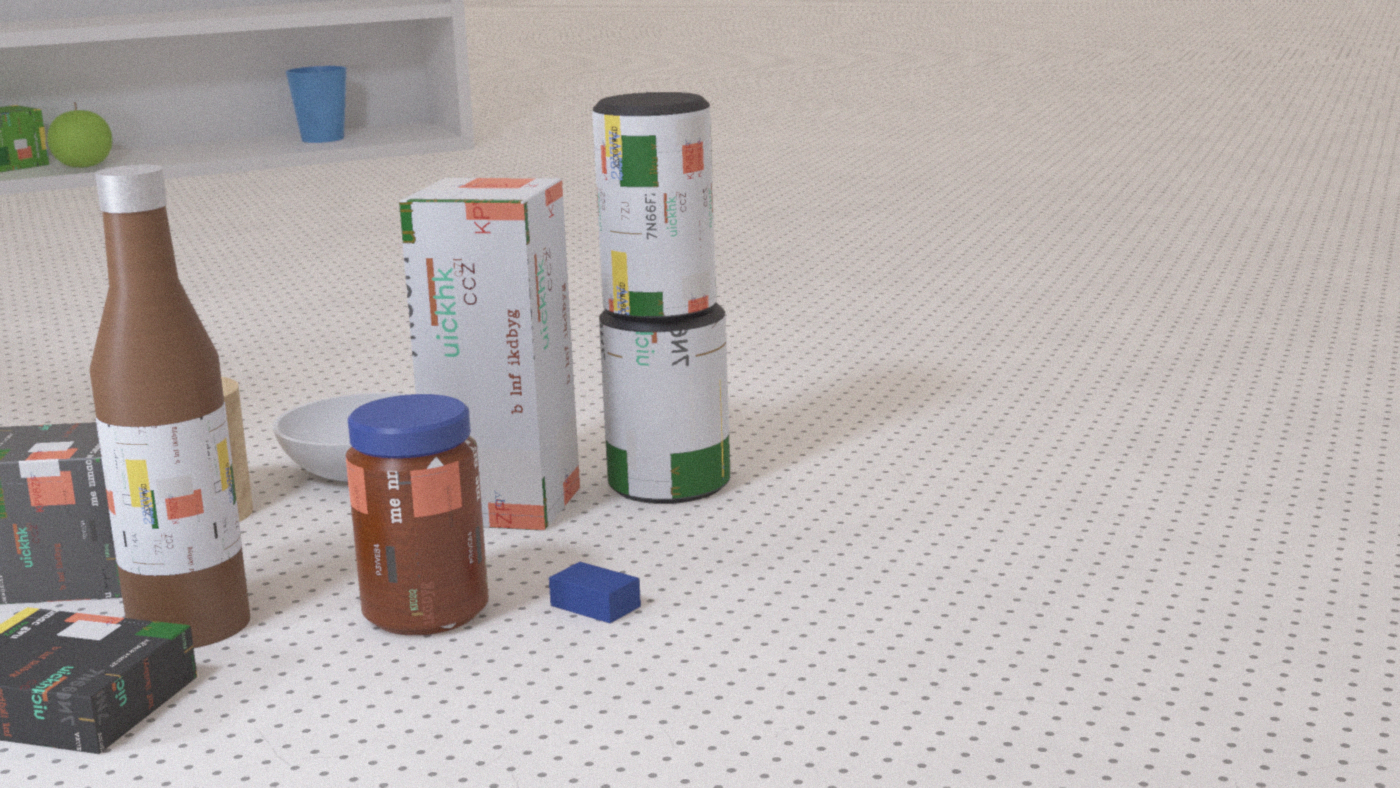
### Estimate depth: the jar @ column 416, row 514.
0.833 m

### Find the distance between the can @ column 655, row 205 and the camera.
0.961 m

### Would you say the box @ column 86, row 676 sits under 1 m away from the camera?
Yes

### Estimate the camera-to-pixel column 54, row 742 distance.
0.758 m

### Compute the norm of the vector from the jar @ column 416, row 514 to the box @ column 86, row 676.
0.164 m

